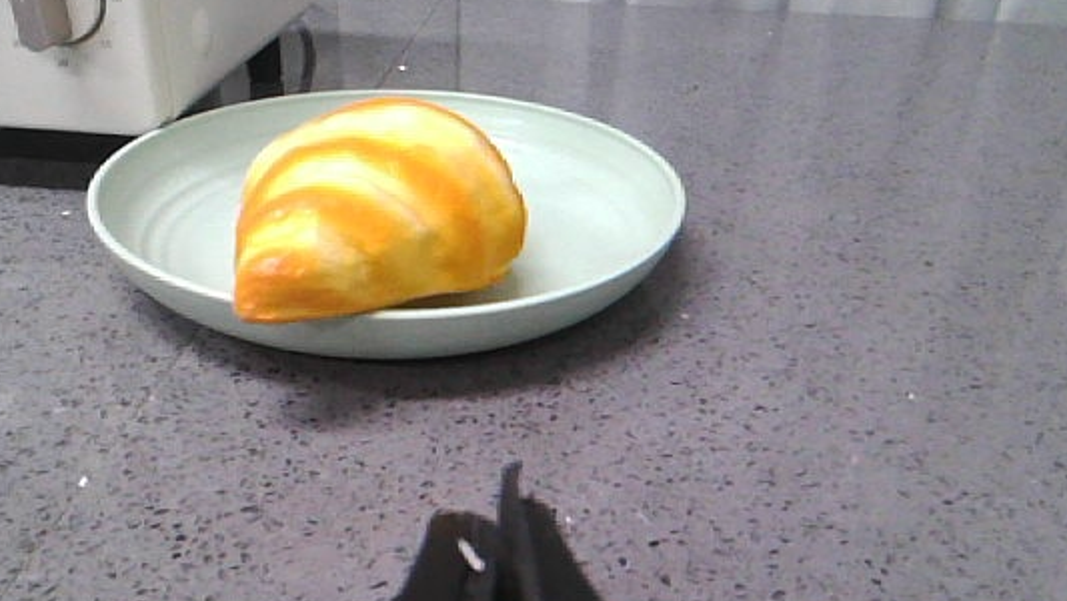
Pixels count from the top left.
How about the bread seen at (385, 203), does it exceed 5 inches across?
[a] No [b] Yes
-> [a]
Find the depth of the bread seen at (385, 203).
[a] 4 inches [b] 10 inches [c] 7 inches [d] 15 inches
-> [b]
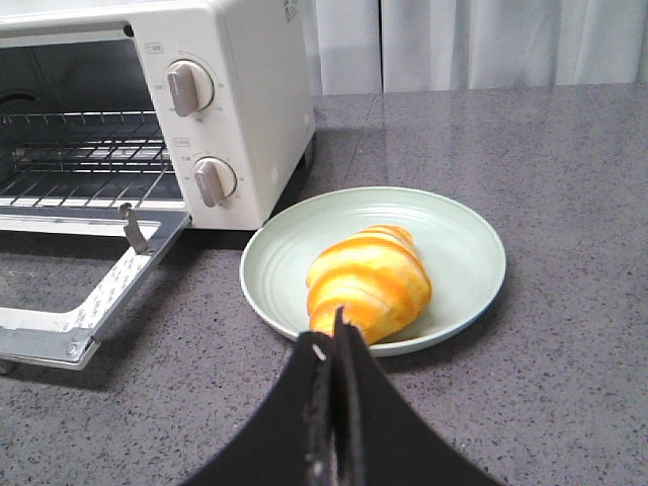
Find the depth of the pale green plate seen at (460, 248).
[a] 6 inches [b] 3 inches [c] 16 inches [d] 9 inches
-> [c]
